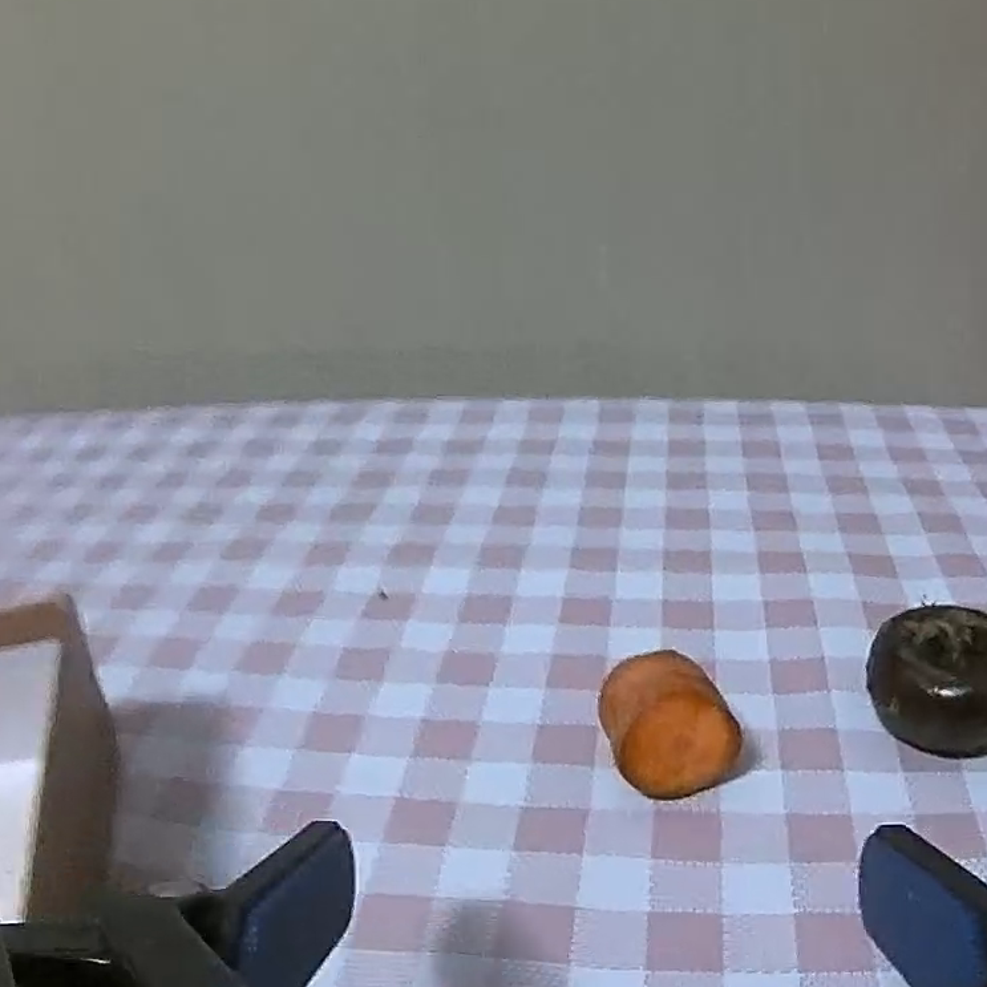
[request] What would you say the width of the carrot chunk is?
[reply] 28 millimeters
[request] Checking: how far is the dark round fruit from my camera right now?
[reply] 221 millimeters
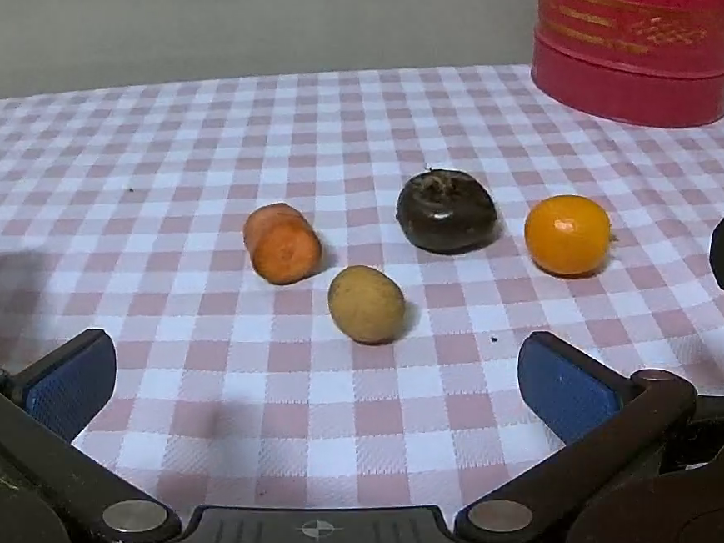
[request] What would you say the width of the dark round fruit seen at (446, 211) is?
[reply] 44 millimeters
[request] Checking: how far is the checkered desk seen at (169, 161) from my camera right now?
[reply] 356 millimeters
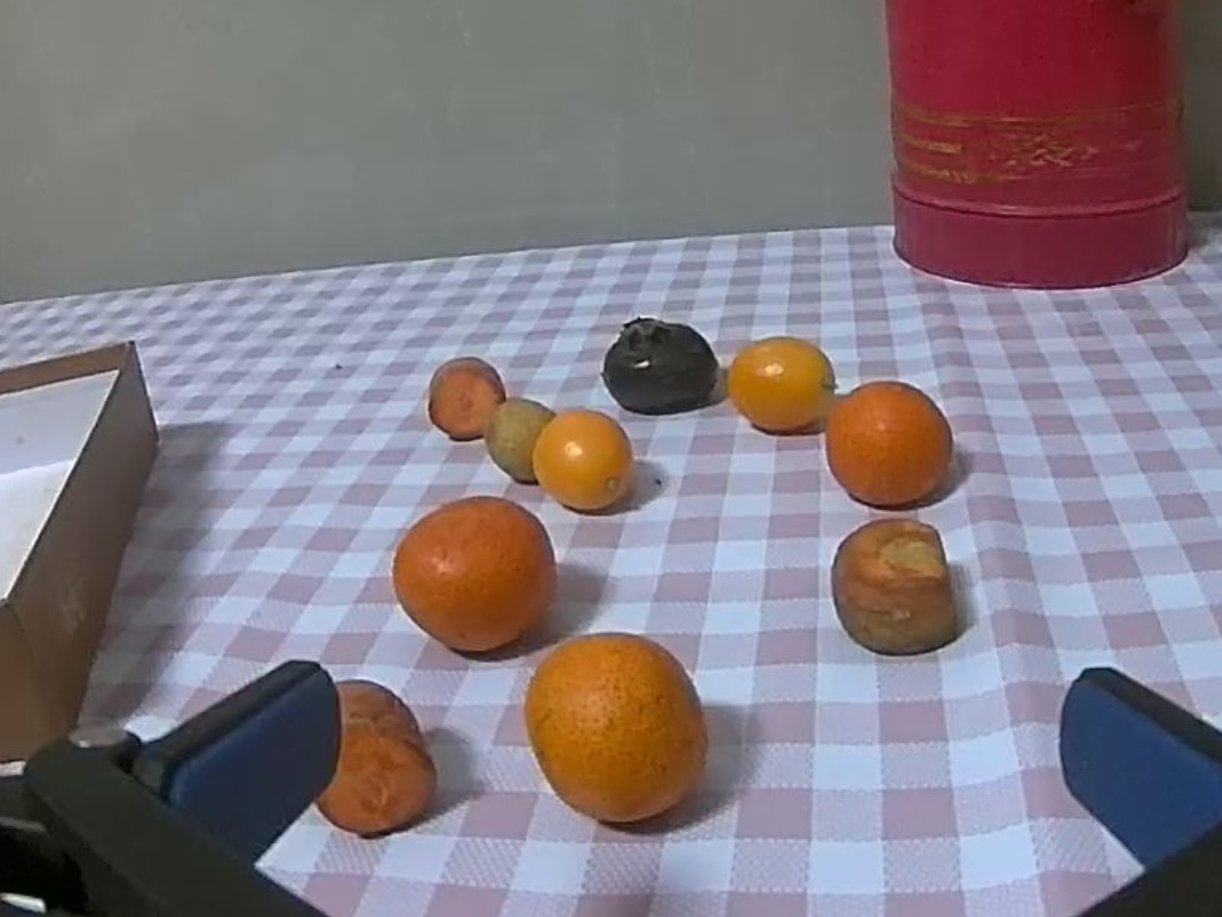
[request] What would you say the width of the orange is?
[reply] 35 millimeters
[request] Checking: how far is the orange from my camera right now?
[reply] 208 millimeters
